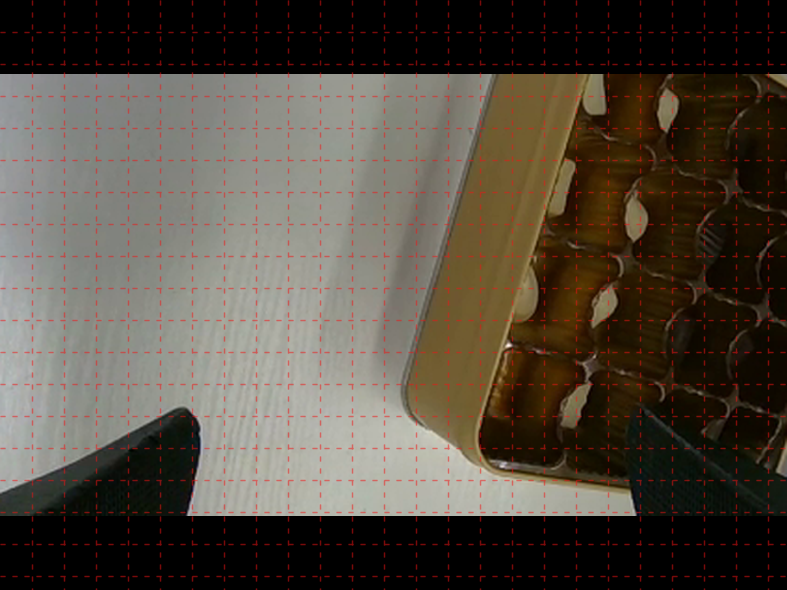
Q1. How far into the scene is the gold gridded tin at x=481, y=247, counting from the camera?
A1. 27.7 centimeters

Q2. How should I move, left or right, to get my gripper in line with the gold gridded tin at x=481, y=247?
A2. right

